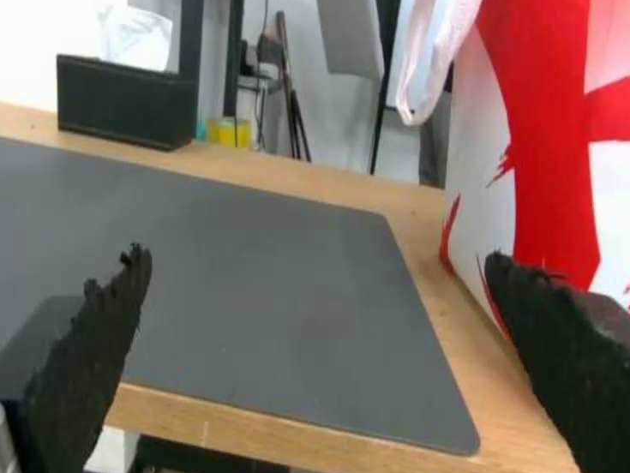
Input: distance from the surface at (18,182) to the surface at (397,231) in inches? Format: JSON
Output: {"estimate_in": 18.4}
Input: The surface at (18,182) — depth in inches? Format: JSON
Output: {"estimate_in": 18.2}
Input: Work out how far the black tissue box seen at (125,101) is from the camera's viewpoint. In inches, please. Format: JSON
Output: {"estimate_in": 27.0}
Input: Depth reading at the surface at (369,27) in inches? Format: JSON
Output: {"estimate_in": 69.7}
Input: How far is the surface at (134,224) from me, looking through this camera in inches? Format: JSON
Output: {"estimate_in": 16.6}
